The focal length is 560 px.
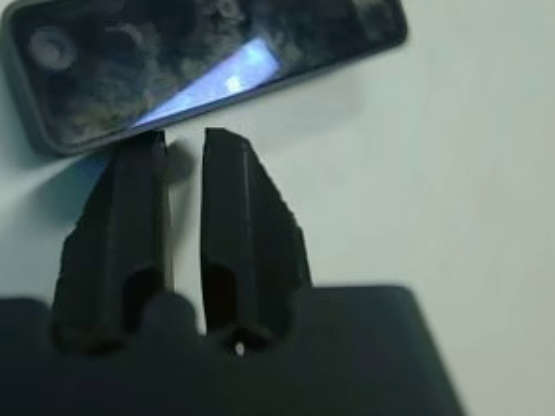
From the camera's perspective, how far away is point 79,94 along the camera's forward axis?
92 mm

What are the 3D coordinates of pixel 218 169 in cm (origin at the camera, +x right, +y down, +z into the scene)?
(-1.1, -0.7, 10.1)

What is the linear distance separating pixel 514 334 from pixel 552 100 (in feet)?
0.245

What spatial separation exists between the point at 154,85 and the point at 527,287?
133 mm

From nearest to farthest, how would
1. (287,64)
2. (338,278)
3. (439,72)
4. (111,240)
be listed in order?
(111,240)
(287,64)
(338,278)
(439,72)

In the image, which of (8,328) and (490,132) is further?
(490,132)

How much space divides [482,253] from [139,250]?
0.389 feet

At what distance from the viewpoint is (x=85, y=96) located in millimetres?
93

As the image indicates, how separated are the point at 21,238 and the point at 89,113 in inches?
1.12

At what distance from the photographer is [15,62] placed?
8.7 cm

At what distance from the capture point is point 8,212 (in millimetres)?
99

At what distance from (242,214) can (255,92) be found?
0.033 meters

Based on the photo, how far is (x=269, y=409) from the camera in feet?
0.176

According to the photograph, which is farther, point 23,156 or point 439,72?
point 439,72

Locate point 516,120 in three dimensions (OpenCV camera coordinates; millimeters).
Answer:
(71, -27, 181)

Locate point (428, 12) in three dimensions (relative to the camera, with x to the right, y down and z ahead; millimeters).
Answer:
(42, -55, 162)

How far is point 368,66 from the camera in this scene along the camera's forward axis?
149mm

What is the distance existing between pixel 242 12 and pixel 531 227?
0.119 meters

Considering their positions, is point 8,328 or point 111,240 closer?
point 8,328

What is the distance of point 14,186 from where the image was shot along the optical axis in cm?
10.0

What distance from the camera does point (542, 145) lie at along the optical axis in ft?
0.614

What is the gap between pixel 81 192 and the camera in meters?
0.107

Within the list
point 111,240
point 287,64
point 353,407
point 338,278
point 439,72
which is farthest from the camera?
point 439,72
